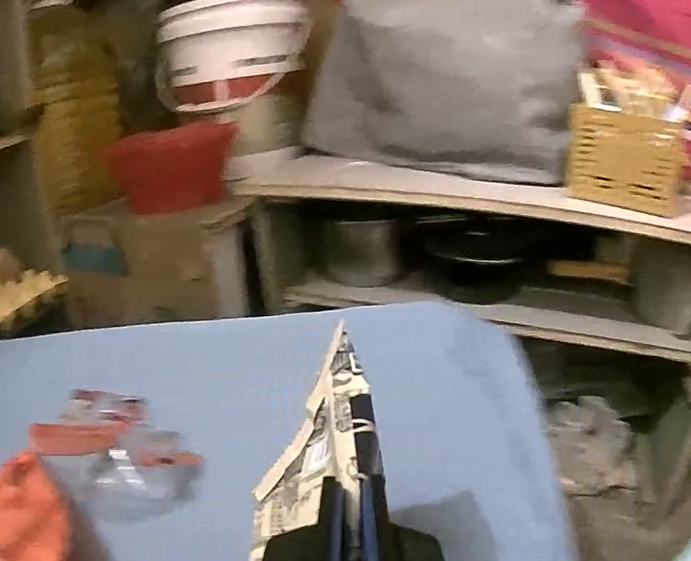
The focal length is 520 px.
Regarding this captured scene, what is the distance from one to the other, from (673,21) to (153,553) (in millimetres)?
1064

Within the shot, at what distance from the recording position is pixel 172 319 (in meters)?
0.756

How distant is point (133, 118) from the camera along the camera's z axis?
1.015 m

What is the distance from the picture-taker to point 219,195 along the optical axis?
0.835 meters

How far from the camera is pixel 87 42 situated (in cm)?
83.8

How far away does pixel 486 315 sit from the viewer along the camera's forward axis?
767 mm

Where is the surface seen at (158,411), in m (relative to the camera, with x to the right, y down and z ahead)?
(-0.143, 0.096, 0.363)

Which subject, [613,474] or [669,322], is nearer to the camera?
[669,322]

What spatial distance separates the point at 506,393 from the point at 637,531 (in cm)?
63.3

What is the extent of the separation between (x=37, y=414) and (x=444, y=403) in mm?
328

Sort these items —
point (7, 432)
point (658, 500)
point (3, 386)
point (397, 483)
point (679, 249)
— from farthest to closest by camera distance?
point (658, 500) > point (679, 249) > point (3, 386) > point (7, 432) > point (397, 483)

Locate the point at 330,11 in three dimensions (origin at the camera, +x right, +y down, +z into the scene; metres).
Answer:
(-0.033, -0.584, 0.997)

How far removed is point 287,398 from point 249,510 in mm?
109

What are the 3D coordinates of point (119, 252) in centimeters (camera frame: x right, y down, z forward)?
(-35.8, -5.4, 76.4)

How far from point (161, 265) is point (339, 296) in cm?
29.3

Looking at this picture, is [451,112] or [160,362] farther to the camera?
[451,112]

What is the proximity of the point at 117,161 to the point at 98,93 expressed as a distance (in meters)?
0.243

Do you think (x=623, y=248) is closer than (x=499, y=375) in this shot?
No

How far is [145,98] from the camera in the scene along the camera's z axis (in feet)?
3.370

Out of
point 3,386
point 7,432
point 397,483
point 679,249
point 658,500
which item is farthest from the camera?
point 658,500

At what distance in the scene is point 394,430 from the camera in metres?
0.330

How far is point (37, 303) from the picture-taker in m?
0.745

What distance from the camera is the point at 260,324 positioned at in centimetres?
47.2
